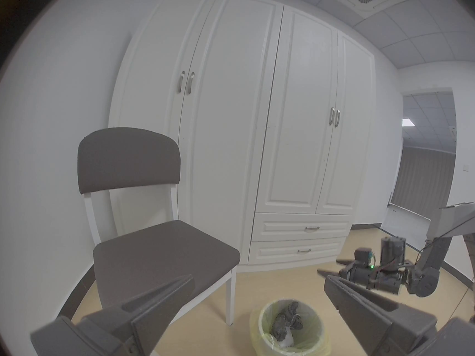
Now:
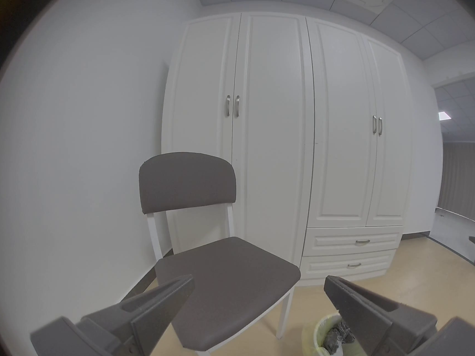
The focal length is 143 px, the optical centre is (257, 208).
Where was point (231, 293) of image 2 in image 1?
[163, 277]
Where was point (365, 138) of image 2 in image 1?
[320, 128]
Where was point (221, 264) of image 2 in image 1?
[158, 247]
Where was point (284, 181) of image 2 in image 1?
[232, 164]
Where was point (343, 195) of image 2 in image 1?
[292, 182]
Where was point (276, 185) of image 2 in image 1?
[224, 167]
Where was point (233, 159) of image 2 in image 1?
[180, 138]
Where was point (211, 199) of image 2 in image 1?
[152, 179]
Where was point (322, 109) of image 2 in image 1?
[279, 95]
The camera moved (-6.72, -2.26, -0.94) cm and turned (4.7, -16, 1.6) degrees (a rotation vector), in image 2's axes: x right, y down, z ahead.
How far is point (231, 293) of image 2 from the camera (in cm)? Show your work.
In image 1: (163, 277)
Lens distortion: too large to triangulate
Depth by eye ≈ 32.6 cm
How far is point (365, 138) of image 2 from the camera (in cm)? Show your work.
In image 1: (320, 128)
Lens distortion: too large to triangulate
Depth by eye ≈ 62.1 cm
